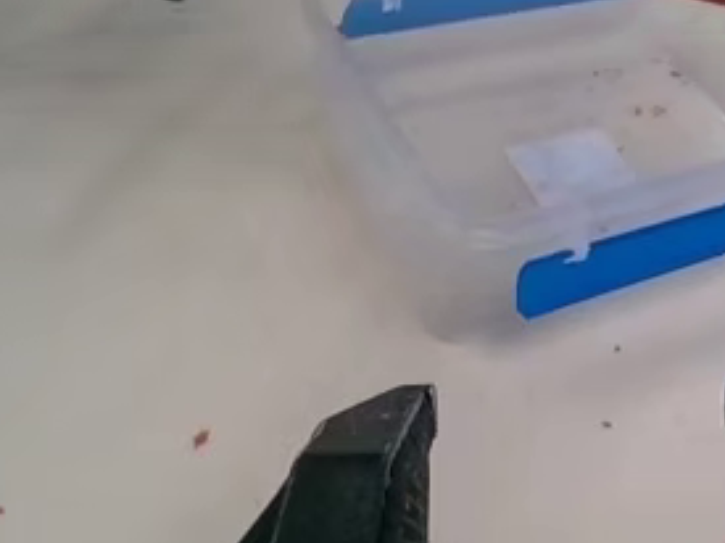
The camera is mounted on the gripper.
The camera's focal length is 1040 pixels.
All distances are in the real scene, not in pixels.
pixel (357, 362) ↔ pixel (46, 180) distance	13.0 centimetres
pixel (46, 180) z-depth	38.8 centimetres
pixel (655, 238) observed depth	33.4 centimetres
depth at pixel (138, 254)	37.1 centimetres
